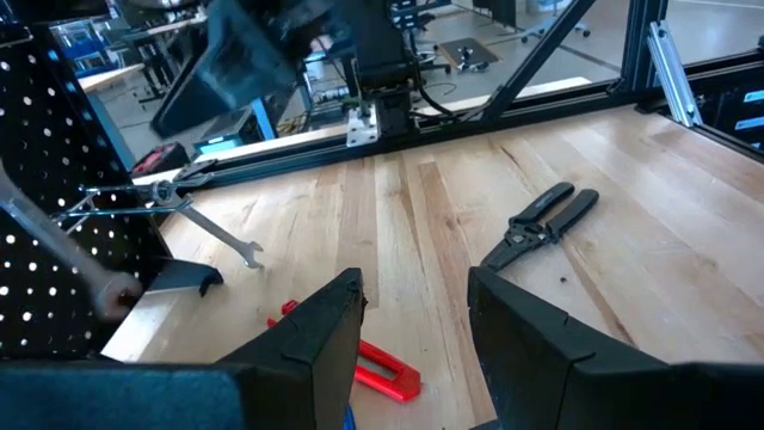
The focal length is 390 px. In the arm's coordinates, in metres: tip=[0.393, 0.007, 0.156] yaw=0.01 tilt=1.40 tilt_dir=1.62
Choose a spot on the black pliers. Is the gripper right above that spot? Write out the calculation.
Black pliers: pixel (527, 237)
Spot straight below the gripper: below the image
Offset right in the image ≈ 0.091 m
Offset up in the image ≈ 0.217 m
Image right, in the arm's axes = (cos(yaw), sin(yaw)) = (cos(0.01), sin(0.01)) = (1.000, 0.010)
Image up, in the arm's axes = (-sin(yaw), cos(yaw)) = (-0.010, 1.000)
Move = offset right × image right + offset up × image up = 0.091 × (1.000, 0.010) + 0.217 × (-0.010, 1.000) = (0.089, 0.218) m
New position = tip + move = (0.393, 0.007) + (0.089, 0.218) = (0.482, 0.225) m
Length of the move = √(0.089² + 0.218²) = 0.235 m
Lined up (within 0.02 m)? 0.235 ≥ 0.02, so no
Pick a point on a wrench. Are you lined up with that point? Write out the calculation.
Wrench: pixel (165, 196)
Spot straight below the gripper: below the image
Offset right in the image ≈ -0.223 m
Offset up in the image ≈ 0.224 m
Image right, in the arm's axes = (cos(yaw), sin(yaw)) = (cos(0.01), sin(0.01)) = (1.000, 0.010)
Image up, in the arm's axes = (-sin(yaw), cos(yaw)) = (-0.010, 1.000)
Move = offset right × image right + offset up × image up = -0.223 × (1.000, 0.010) + 0.224 × (-0.010, 1.000) = (-0.225, 0.222) m
New position = tip + move = (0.393, 0.007) + (-0.225, 0.222) = (0.168, 0.229) m
Length of the move = √((-0.225)² + 0.222²) = 0.316 m
Lined up (within 0.02 m)? 0.316 ≥ 0.02, so no
